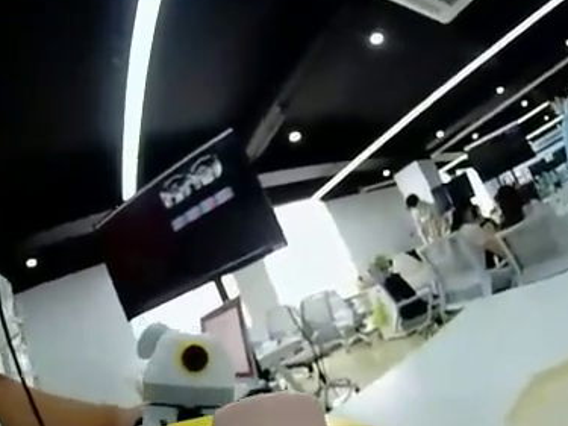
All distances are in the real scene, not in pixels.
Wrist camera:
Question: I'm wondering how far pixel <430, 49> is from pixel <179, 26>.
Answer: 270 cm.

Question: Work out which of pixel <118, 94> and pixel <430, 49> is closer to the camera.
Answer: Pixel <118, 94>.

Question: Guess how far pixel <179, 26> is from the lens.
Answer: 195 cm.

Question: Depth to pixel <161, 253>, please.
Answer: 89 cm.

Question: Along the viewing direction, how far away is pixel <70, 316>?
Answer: 343 cm.

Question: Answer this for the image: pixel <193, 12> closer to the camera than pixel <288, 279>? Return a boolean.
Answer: True

